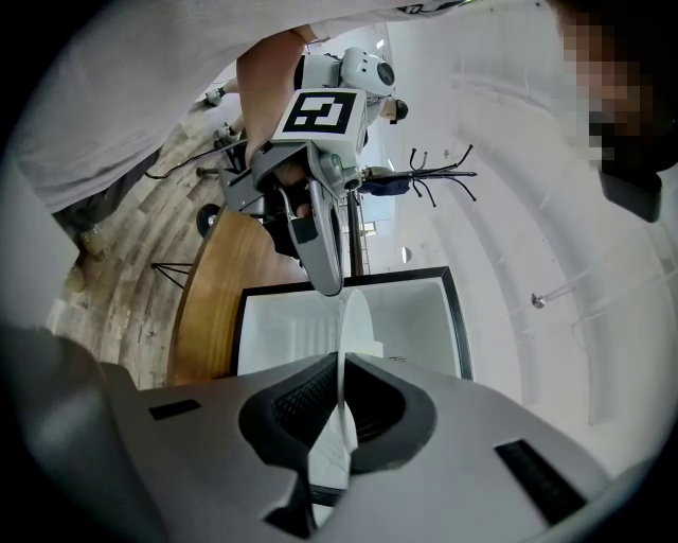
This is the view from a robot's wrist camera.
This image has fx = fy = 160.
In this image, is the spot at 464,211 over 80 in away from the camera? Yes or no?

Yes

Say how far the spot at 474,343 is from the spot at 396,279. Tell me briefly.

About 175.6 in.

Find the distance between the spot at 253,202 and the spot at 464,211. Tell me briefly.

About 182.0 in, straight-line.

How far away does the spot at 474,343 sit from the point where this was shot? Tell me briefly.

Roughly 118.3 in.

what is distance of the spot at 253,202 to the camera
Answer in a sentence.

It's roughly 4.9 in from the lens.

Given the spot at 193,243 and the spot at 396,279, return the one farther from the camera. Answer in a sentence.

The spot at 193,243 sits farther back.

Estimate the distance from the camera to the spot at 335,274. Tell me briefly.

Maybe 5.1 in.

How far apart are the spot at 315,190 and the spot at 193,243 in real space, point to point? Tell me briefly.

About 42.7 in apart.

